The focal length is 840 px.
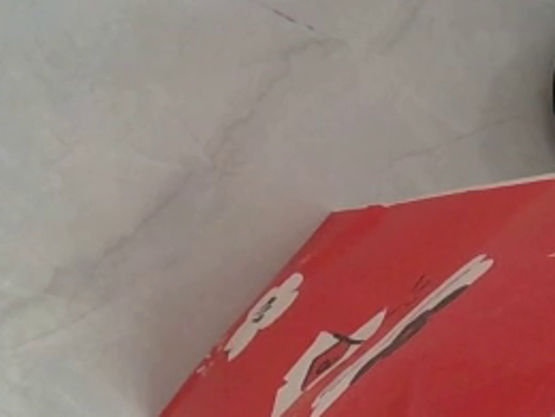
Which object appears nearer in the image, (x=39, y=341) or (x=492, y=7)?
(x=39, y=341)

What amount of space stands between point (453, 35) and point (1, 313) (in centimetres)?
21.3

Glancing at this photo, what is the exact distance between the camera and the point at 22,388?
1.020 ft

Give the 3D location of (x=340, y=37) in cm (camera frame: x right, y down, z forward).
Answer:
(2.7, -7.0, 34.9)

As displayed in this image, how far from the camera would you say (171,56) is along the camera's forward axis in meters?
0.334

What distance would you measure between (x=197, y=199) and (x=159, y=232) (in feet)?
0.062

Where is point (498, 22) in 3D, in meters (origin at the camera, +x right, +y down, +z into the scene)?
(0.098, -0.082, 0.365)

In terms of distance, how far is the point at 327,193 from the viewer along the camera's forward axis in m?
0.342

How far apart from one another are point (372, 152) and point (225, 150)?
61 millimetres

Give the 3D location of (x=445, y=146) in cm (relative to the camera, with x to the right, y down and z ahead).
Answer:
(7.2, -2.6, 35.4)

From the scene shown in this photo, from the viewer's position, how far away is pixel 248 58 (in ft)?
1.117

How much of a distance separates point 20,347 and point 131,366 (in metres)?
0.039

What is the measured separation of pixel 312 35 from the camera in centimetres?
34.7

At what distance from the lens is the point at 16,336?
312 mm

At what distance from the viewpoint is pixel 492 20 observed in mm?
365

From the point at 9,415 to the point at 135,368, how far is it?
0.150 ft

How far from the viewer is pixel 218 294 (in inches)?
12.93

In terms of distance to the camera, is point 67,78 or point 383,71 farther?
point 383,71

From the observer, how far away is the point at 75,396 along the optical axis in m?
0.314

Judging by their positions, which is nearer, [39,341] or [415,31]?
[39,341]

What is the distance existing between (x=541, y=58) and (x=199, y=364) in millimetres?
199
